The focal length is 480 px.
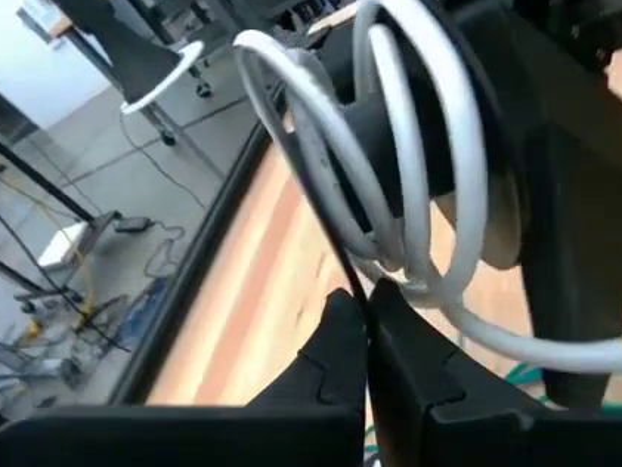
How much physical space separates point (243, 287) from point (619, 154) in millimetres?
303

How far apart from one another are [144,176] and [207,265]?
3032 millimetres

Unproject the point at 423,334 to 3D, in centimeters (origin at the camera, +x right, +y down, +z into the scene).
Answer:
(1.9, 1.7, 7.9)

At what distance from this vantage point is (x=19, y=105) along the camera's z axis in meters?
5.110

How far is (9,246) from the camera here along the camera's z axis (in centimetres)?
320.8

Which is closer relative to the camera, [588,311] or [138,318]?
[588,311]

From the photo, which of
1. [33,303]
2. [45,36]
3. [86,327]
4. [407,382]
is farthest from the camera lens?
[45,36]

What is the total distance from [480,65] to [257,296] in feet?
0.949

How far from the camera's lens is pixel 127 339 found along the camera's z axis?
1970mm

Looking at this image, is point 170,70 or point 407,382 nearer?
point 407,382

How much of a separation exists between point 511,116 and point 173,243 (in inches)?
92.14

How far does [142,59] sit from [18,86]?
4.283 metres

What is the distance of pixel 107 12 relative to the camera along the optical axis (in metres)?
1.607

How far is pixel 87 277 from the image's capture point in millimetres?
2662

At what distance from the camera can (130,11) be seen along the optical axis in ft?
10.881

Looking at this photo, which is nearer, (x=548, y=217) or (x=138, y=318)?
(x=548, y=217)

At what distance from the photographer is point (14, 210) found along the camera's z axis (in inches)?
131.10

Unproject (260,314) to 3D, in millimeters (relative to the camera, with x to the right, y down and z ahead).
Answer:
(-35, 57, 342)

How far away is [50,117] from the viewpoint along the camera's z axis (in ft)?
17.179

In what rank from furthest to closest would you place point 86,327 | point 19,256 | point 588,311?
point 19,256 > point 86,327 > point 588,311

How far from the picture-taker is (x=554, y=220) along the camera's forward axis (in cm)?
9.3

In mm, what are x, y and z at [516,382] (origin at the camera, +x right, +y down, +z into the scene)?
(90, 65, 207)

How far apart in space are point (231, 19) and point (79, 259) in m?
1.471
